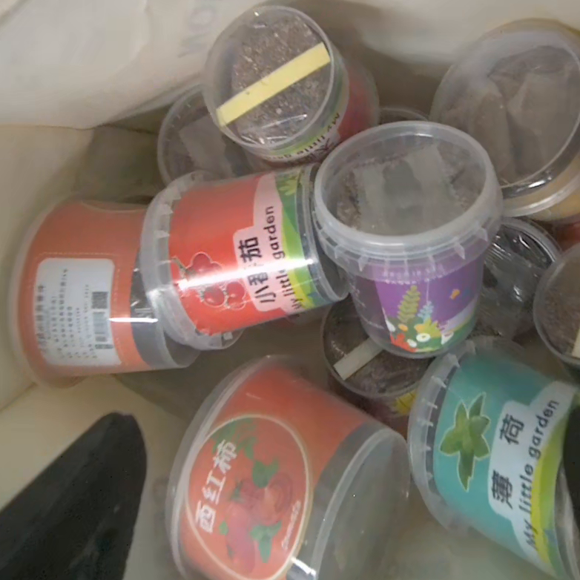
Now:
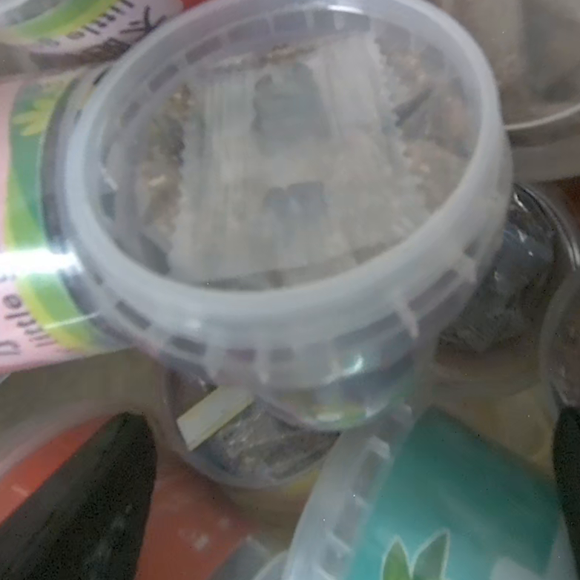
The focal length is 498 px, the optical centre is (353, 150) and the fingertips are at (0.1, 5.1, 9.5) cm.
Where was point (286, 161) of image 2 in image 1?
[402, 199]
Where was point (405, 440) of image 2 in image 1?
[464, 358]
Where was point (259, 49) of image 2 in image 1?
[381, 155]
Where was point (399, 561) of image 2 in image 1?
[462, 410]
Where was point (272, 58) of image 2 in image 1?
[388, 159]
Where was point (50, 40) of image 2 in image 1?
[288, 155]
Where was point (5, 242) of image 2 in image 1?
[281, 240]
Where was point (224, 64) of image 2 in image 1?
[366, 162]
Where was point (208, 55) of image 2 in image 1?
[357, 157]
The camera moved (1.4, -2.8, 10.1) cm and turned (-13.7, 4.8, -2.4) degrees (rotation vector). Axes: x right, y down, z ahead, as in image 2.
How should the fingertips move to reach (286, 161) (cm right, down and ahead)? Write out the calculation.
In image 1: (402, 199)
Lens distortion: small
With the camera's turn undone = (402, 199) rotated by (13.7, -4.8, 2.4) degrees = (360, 80)
Disparity in y = 80 − 161 = -81 px
Pixels from centre = 80 − 150 = -70 px
Depth = (focal length × move down − pixels from centre × move ahead) / disparity = (498 × (-2.8) − (-70) × 10.1) / (-81) = (-1394.4 − (-707)) / (-81) = -687.4 / (-81) = 8.5 cm
Right of the camera = (x − centre x) × depth / focal length = (286 − 353) × 8.5 / 498 = -1.1 cm
Down from the camera = (y − centre y) × depth / focal length = (161 − 150) × 8.5 / 498 = 0.2 cm
Offset = (right, down, depth) − fingertips = (-1.1, 0.2, 8.5) − (0.1, 5.1, 9.5) = (-1.2, -4.9, -1.0) cm
Between the fingers? no
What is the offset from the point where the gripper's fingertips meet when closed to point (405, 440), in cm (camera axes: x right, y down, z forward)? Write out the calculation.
In image 1: (464, 358)
Lens distortion: small
With the camera's turn undone = (464, 358) rotated by (13.7, -4.8, 2.4) degrees = (409, 230)
Disparity in y = 230 − 440 = -210 px
Pixels from centre = 230 − 150 = 80 px
Depth = (focal length × move down − pixels from centre × move ahead) / disparity = (498 × (-2.8) − 80 × 10.1) / (-210) = (-1394.4 − 808) / (-210) = -2202.4 / (-210) = 10.5 cm
Right of the camera ≈ 1.1 cm
Down from the camera ≈ 5.7 cm
Offset = (right, down, depth) − fingertips = (1.1, 5.7, 10.5) − (0.1, 5.1, 9.5) = (1.0, 0.6, 1.0) cm
Between the fingers? maybe
